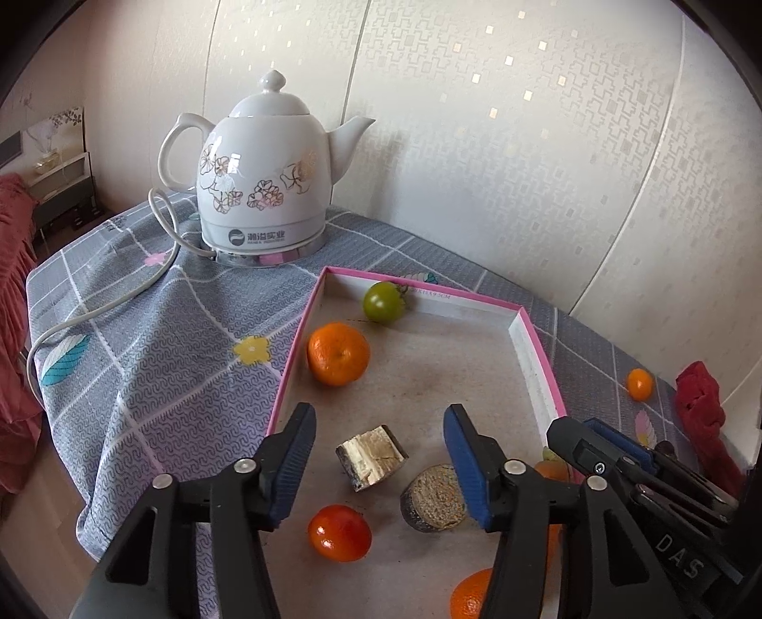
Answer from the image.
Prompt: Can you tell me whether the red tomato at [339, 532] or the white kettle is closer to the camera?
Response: the red tomato

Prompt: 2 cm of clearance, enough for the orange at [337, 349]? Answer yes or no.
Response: no

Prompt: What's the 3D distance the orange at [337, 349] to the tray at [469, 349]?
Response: 12.0 cm

